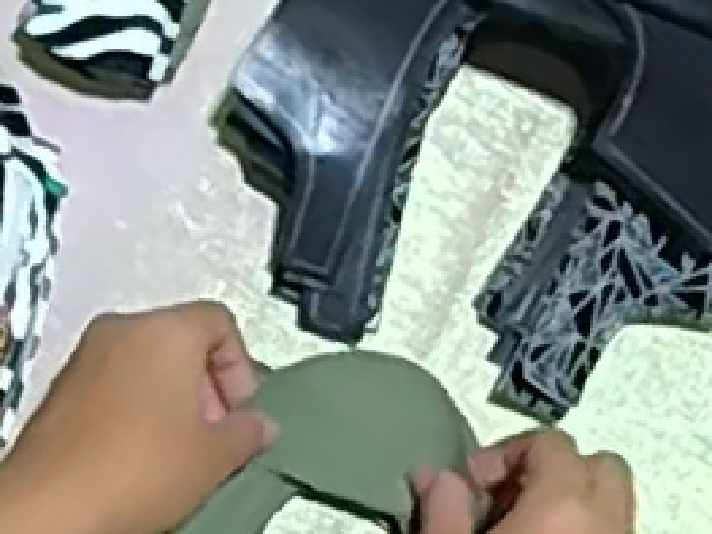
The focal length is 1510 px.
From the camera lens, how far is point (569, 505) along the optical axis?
0.49 m

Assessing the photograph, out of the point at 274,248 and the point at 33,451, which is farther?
the point at 274,248

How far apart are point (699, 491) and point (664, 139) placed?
0.13m

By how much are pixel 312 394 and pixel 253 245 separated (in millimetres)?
79

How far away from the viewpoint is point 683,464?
23.14 inches

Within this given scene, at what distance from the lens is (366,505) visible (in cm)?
56.2

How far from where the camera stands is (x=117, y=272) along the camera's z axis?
0.59 meters

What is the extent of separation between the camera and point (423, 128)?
61.2cm

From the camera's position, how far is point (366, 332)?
1.950 feet

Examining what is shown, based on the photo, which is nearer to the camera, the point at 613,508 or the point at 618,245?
the point at 613,508

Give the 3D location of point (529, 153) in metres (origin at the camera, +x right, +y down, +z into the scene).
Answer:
(0.069, -0.045, 0.631)

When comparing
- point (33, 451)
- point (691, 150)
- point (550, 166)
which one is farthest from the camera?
point (550, 166)

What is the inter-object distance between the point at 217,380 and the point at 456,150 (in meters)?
0.15

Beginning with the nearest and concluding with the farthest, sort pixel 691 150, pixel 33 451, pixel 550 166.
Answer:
pixel 33 451 → pixel 691 150 → pixel 550 166

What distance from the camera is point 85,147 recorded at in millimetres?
603

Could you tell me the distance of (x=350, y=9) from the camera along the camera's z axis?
22.53 inches

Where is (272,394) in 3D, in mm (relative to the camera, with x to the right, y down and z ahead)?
(-31, 47, 554)

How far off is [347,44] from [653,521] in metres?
0.21

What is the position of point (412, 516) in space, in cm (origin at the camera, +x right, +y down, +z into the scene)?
(2.1, 9.0, 55.0)

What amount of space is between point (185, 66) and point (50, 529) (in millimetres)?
250

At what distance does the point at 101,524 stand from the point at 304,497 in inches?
5.07

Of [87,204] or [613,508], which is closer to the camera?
[613,508]

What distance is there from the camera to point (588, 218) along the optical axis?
23.41 inches
